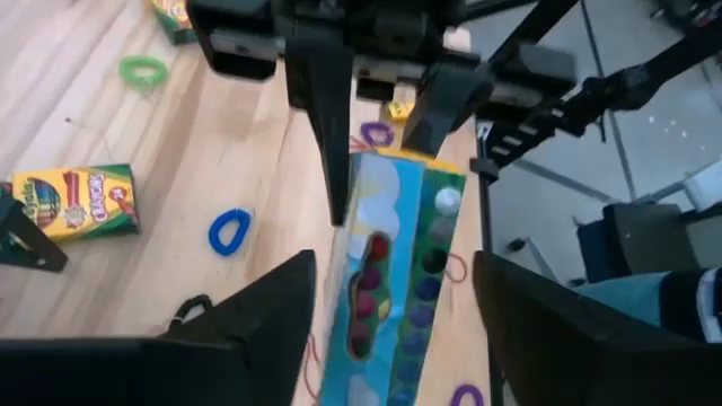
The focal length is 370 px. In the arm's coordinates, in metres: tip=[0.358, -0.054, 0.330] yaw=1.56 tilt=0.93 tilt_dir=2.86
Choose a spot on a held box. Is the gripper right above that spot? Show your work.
Held box: pixel (388, 281)
Spot straight below the gripper: (397, 270)
Gap right in the picture ≈ -0.006 m
Gap up in the picture ≈ -0.006 m
Picture right, in the arm's axes = (cos(yaw), sin(yaw)) = (cos(1.56), sin(1.56)) = (0.011, 1.000)
Picture up, in the arm's axes = (-sin(yaw), cos(yaw)) = (-1.000, 0.011)
Move = gap right · picture right + gap up · picture up = -0.006 · (0.011, 1.000) + (-0.006) · (-1.000, 0.011) = (0.006, -0.006) m
Goal = tip + move = (0.358, -0.054) + (0.006, -0.006) = (0.364, -0.060) m
Distance to move = √(0.006² + (-0.006)²) = 0.008 m
Lined up (within 0.02 m)? 0.008 < 0.02, so yes
